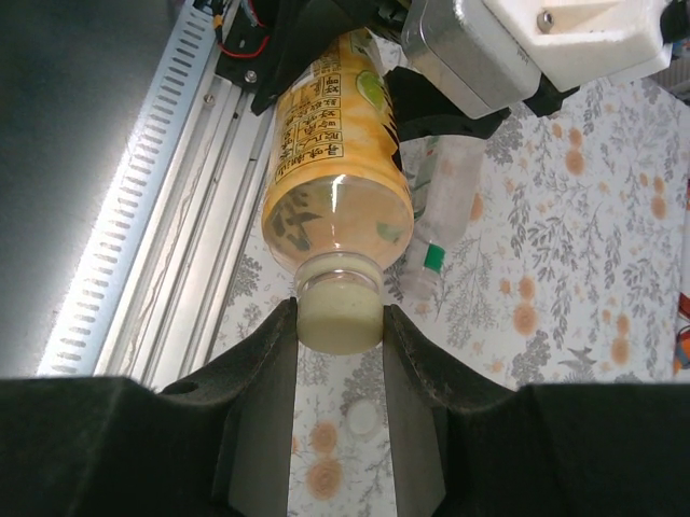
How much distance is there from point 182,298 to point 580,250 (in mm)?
551

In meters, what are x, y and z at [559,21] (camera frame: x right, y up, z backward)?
(0.063, 0.071, -0.126)

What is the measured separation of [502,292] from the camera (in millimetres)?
557

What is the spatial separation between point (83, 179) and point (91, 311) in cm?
12.0

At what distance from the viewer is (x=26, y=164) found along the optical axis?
36.5 centimetres

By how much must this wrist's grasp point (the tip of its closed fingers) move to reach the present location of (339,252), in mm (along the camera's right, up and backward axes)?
(-1, 21, -4)

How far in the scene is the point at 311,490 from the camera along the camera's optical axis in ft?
1.41

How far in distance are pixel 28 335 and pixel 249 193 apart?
0.23 m

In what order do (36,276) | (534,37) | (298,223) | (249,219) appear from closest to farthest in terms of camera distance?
(534,37) < (298,223) < (36,276) < (249,219)

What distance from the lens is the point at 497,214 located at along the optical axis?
568 millimetres

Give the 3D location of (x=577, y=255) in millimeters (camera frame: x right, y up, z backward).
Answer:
(339, 2, -621)

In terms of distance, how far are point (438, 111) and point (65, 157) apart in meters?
0.34

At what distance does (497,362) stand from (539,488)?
0.55 m

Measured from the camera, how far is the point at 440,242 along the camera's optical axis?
46.5cm

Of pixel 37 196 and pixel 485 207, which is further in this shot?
pixel 485 207

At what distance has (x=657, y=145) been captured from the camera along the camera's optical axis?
0.73m

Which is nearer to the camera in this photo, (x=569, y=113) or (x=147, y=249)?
(x=147, y=249)

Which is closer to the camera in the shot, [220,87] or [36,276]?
[36,276]

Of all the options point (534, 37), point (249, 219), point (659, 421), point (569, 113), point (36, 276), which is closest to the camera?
point (659, 421)

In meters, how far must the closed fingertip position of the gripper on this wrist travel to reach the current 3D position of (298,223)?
0.04

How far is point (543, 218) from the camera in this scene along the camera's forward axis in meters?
0.60

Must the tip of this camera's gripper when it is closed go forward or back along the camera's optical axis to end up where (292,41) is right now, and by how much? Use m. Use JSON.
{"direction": "forward", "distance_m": 0.051}

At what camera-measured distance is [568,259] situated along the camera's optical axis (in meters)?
0.61

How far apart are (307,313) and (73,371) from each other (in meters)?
0.33

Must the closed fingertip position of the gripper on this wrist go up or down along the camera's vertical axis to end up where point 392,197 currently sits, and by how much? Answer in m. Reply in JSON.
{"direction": "up", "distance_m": 0.041}

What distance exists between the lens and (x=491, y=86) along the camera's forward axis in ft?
0.44

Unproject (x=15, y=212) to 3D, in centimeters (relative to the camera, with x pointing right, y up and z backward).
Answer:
(-28.3, 3.8, -35.8)
